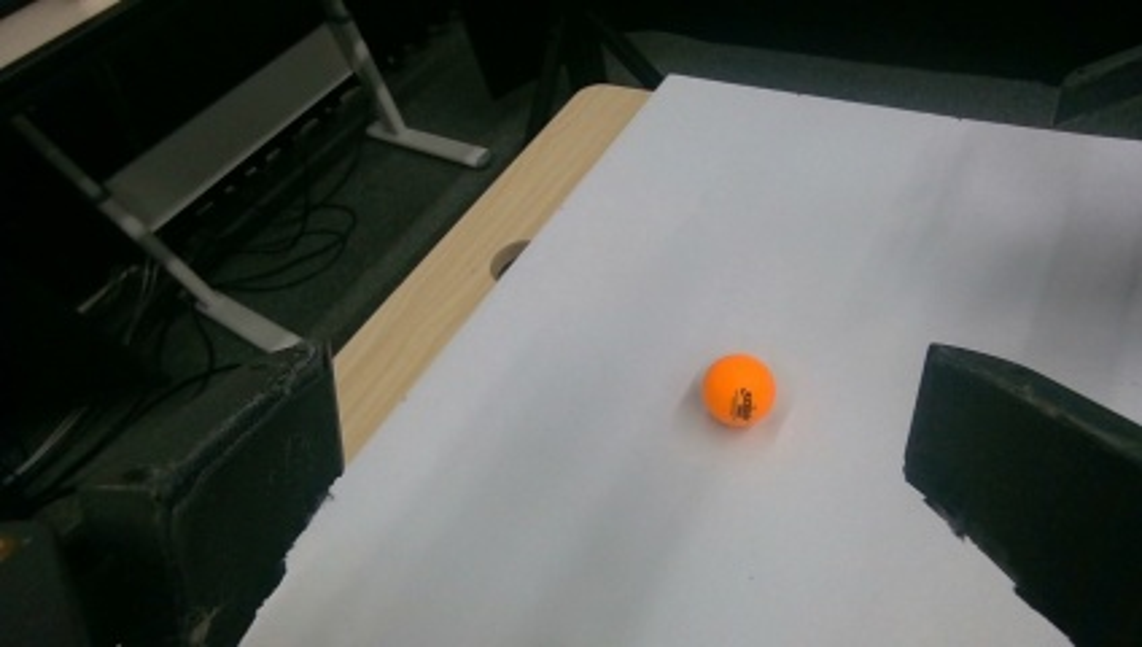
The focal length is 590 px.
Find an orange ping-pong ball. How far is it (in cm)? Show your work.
Location: (739, 386)
Endpoints: (739, 354), (739, 427)
Size in pixels = 427 − 354 = 73 px
Actual size ≈ 4.0 cm
Depth = focal length × actual size / size in pixels = 590 × 4.0 / 73 = 32.3 cm
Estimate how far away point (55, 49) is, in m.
0.734
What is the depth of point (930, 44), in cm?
141.7
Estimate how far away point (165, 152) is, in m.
1.375
